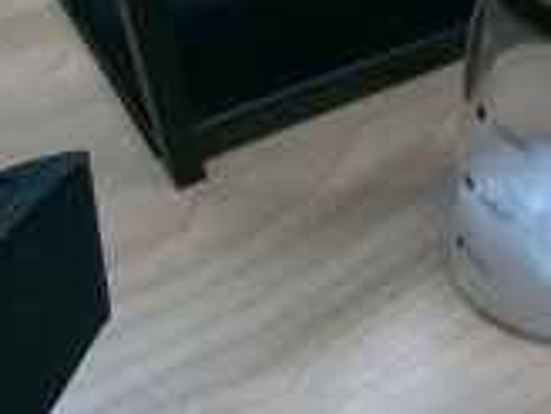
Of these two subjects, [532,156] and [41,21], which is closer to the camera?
[532,156]

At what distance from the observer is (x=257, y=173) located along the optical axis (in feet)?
0.90

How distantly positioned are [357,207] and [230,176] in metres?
0.05

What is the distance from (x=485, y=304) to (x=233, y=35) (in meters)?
0.16

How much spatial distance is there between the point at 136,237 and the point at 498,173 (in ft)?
0.42

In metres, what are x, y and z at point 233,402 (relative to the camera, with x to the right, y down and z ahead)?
(-0.011, 0.055, 0.212)

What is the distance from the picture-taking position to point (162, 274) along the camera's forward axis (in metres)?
0.25

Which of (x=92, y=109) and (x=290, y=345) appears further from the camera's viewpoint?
(x=92, y=109)

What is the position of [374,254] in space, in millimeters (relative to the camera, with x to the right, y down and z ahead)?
(34, 16, 245)

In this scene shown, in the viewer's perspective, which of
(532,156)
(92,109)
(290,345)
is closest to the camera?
(532,156)

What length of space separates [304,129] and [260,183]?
1.30 inches

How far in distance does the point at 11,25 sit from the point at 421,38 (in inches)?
7.48

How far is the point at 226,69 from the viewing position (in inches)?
11.50

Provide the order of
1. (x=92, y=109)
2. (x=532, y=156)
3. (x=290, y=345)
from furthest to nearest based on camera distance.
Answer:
(x=92, y=109) > (x=290, y=345) > (x=532, y=156)

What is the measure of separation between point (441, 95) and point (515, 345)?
0.12 metres

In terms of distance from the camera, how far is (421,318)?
0.737 ft

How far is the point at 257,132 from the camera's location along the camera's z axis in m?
0.28

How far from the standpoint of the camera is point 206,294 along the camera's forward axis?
0.24 meters

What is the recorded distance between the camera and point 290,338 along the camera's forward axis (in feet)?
0.74

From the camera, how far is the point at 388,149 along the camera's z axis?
0.28 meters

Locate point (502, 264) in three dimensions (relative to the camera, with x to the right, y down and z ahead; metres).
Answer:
(0.065, 0.016, 0.201)

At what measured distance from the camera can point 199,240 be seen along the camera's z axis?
0.837ft

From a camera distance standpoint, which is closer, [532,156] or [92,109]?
[532,156]
